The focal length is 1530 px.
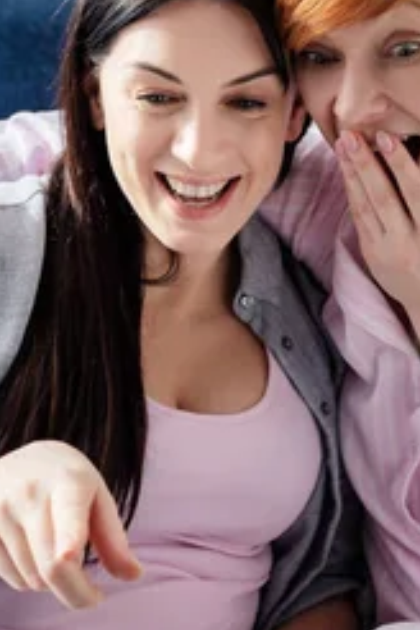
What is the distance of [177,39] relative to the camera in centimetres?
106

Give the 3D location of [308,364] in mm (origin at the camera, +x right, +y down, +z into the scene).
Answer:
(79, 40, 1225)

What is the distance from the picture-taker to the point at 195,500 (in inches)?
45.9

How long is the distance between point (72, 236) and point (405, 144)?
26cm

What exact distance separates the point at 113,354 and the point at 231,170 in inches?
6.5

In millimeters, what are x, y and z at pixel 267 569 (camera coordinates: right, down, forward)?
(47, 209, 1249)

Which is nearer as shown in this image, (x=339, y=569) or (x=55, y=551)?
(x=55, y=551)

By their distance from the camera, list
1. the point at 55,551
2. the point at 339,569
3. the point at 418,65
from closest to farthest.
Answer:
the point at 55,551 → the point at 418,65 → the point at 339,569

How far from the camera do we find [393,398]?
1201 mm

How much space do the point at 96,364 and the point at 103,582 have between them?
171 millimetres

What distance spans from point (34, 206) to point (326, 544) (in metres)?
0.36

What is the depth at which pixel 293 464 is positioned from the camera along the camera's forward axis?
3.91 ft

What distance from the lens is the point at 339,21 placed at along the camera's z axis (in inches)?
41.2

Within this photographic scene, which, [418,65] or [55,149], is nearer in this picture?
[418,65]

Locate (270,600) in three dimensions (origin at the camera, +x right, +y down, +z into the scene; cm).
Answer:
(5, 24, 127)

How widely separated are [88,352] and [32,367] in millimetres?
43

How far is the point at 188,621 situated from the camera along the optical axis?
117cm

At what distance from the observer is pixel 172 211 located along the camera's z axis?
1.09 metres

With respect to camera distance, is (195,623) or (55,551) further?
(195,623)

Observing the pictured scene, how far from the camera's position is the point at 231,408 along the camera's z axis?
119cm

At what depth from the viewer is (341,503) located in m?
1.24

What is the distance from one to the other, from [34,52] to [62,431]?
52 centimetres

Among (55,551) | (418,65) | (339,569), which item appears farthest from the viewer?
(339,569)
